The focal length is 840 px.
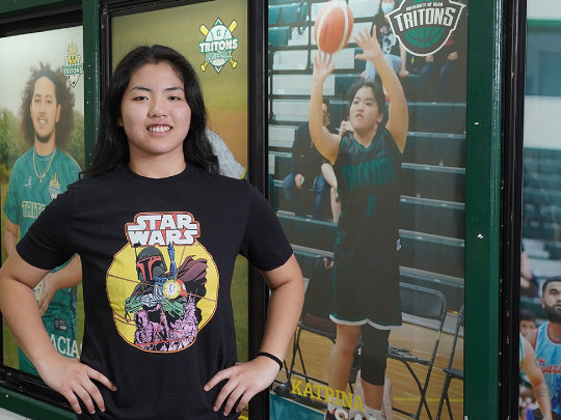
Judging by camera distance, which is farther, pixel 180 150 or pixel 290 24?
pixel 290 24

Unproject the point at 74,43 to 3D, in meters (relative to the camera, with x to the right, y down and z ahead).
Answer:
(-0.86, -0.70, 3.47)

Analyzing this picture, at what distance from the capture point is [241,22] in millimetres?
2802

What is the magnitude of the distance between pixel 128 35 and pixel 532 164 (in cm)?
169

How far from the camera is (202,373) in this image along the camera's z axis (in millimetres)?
1733

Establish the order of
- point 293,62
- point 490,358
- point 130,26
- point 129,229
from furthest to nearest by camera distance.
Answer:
point 130,26, point 293,62, point 490,358, point 129,229

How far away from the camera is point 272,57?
275cm

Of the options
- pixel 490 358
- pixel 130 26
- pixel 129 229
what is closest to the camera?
pixel 129 229

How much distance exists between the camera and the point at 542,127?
2.13 m

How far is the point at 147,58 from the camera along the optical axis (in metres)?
1.80

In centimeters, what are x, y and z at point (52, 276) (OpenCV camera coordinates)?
(-100, 29, 361)

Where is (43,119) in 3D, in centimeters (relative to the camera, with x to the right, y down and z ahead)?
(-105, -40, 364)

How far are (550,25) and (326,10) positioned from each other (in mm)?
721

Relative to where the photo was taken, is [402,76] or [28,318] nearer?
[28,318]

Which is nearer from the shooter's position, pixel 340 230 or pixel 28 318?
pixel 28 318

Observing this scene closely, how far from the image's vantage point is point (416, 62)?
2.38 metres

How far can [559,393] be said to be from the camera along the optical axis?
216 cm

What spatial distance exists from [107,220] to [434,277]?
1.05 meters

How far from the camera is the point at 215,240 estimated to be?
1758 millimetres

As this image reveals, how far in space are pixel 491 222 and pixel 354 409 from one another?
2.58 ft

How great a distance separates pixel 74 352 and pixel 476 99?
213cm

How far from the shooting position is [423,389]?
2.44 m

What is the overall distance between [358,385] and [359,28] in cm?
108
